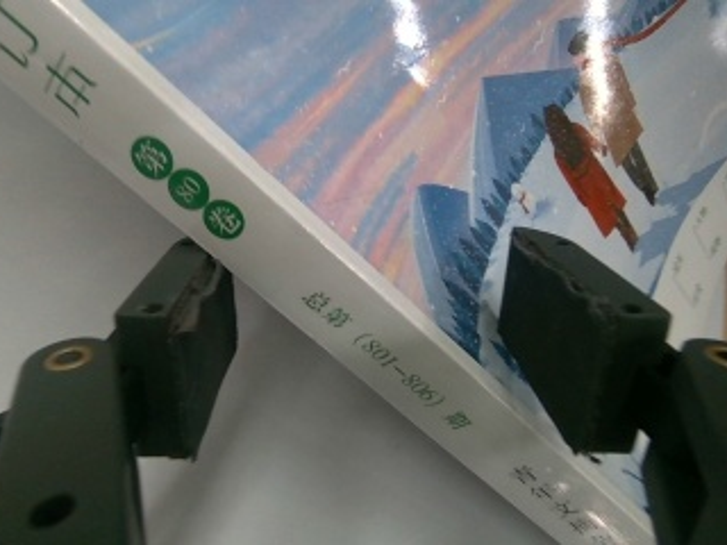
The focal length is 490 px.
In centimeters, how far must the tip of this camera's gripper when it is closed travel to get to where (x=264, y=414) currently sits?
4.2

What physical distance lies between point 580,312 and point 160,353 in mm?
62

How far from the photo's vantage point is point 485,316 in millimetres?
105

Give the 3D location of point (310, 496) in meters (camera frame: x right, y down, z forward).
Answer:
(-0.013, 0.054, 0.117)

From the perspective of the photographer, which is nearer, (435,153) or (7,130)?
(435,153)

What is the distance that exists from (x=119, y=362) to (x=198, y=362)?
12 mm

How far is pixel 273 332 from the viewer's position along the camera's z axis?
13.3cm

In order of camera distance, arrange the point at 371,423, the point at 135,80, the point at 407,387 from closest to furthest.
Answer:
the point at 135,80, the point at 407,387, the point at 371,423

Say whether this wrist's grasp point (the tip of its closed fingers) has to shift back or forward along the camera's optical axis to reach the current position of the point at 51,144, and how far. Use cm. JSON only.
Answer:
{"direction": "forward", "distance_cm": 2.4}

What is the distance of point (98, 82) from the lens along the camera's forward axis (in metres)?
0.068

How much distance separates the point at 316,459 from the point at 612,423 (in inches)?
2.81

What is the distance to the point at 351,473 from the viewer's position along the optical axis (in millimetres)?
123

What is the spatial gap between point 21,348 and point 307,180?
0.080 meters

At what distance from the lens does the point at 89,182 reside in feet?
0.445

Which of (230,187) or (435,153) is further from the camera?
(435,153)

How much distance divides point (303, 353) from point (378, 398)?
0.024 metres

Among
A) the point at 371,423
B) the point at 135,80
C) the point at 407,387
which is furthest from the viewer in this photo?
the point at 371,423

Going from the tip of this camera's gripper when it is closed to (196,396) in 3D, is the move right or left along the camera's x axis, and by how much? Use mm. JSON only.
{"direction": "left", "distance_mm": 30}

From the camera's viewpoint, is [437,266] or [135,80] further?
[437,266]

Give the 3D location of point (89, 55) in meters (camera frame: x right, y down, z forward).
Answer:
(-0.038, -0.030, 0.066)

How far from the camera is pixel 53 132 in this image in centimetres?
13.9

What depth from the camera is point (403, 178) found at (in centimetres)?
10.0

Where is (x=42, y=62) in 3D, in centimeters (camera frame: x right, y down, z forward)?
(-4.6, -3.0, 6.7)

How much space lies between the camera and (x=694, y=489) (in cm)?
6.4

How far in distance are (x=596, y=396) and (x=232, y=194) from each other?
62 millimetres

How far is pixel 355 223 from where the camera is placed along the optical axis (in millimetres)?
92

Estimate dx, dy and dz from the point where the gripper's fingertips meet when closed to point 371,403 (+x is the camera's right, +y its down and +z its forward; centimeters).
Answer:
(-0.2, 2.9, 2.1)
